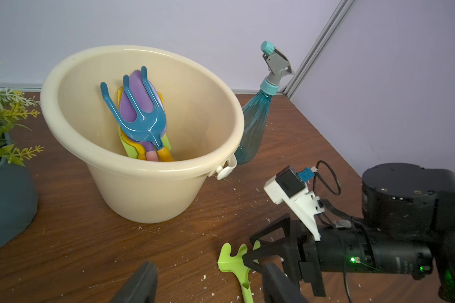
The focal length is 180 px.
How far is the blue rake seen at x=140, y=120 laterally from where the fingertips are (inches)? Left by 4.0 inches
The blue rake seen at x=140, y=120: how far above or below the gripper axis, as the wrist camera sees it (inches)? Up by 0.5 inches
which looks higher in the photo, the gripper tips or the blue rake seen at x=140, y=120 The blue rake seen at x=140, y=120
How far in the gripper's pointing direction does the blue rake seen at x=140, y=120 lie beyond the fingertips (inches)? 8.3 inches
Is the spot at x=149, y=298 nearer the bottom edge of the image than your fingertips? Yes
